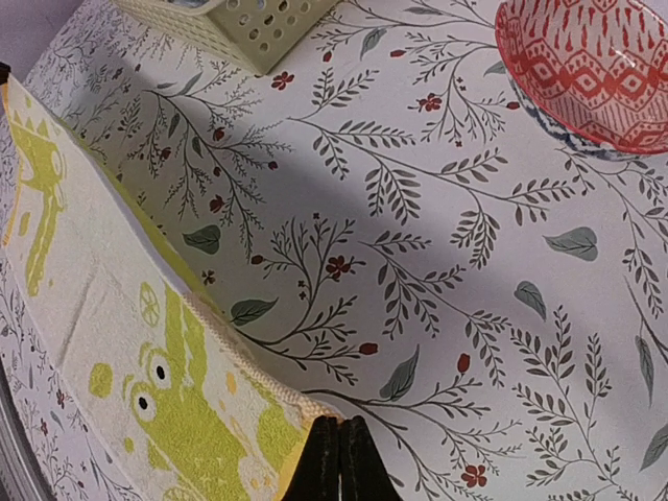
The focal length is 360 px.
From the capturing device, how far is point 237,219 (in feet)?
0.729

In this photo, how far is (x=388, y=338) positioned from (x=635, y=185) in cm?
16.9

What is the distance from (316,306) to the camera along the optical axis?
7.68 inches

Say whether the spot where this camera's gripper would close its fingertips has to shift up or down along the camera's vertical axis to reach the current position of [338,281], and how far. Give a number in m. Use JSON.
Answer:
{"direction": "up", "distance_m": 0.034}

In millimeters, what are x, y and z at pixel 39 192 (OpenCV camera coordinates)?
(-275, -52, 248)

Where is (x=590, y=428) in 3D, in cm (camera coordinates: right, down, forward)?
(13.3, 9.4, 13.7)

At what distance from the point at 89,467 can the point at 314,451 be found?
30.9 cm

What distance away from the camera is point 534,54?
16.6 centimetres

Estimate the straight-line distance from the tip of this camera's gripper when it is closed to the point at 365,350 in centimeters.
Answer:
9.0

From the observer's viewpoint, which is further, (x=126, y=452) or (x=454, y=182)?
(x=126, y=452)

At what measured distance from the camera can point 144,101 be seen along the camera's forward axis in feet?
0.933

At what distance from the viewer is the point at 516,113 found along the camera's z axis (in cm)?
18.2

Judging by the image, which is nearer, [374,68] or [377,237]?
[377,237]

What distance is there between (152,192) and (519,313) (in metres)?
0.265

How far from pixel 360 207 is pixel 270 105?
0.338 feet

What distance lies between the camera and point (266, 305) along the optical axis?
0.670ft

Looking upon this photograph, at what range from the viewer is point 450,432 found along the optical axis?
6.31 inches

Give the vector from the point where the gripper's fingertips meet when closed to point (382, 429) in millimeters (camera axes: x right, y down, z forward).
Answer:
(23, 43, 77)

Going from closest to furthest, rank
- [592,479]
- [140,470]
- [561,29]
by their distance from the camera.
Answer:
[592,479]
[561,29]
[140,470]

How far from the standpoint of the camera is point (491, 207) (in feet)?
0.581

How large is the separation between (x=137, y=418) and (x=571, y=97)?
1.148 feet

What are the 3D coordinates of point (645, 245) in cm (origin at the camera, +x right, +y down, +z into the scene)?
(17.2, -0.1, 14.5)

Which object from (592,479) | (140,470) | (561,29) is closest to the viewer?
(592,479)

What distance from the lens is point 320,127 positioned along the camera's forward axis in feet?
0.714

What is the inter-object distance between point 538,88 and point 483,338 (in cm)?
14.3

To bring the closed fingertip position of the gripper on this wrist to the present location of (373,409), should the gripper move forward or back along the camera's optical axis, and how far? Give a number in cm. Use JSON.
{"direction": "forward", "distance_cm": 8.1}

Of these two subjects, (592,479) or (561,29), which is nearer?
(592,479)
